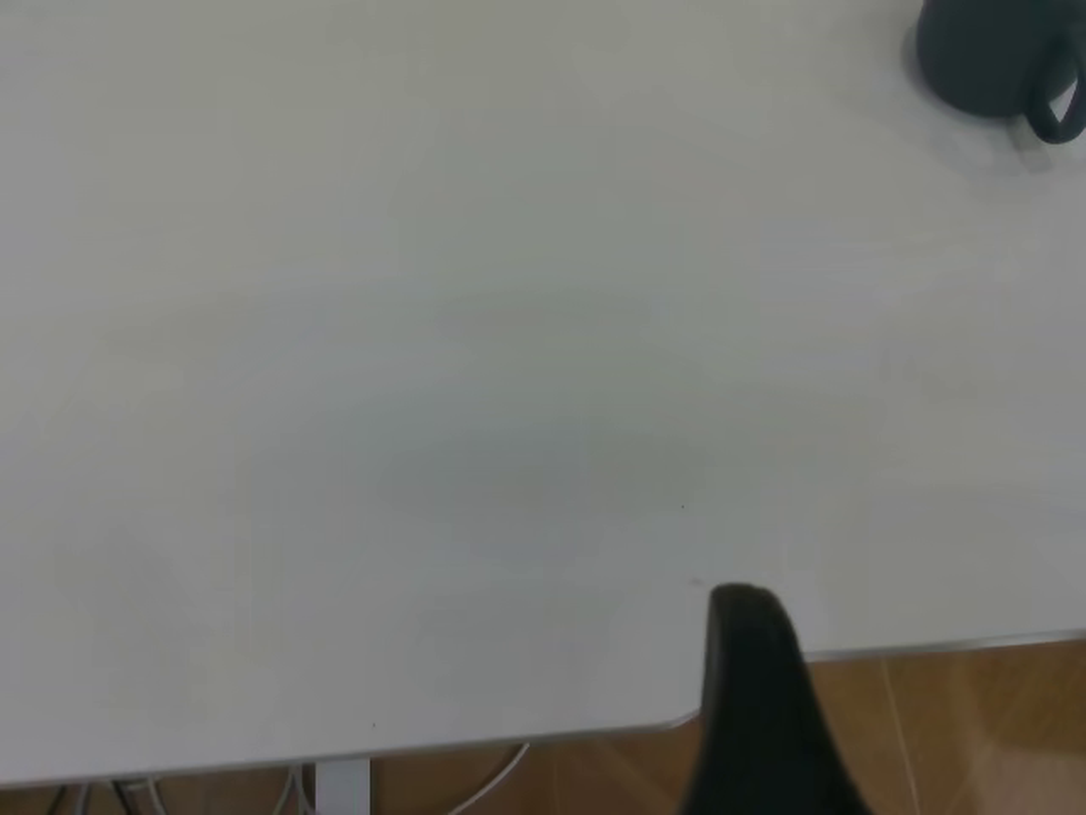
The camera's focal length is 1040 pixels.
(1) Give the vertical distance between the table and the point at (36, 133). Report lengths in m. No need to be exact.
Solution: 0.00
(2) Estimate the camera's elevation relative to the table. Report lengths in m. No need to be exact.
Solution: 0.43
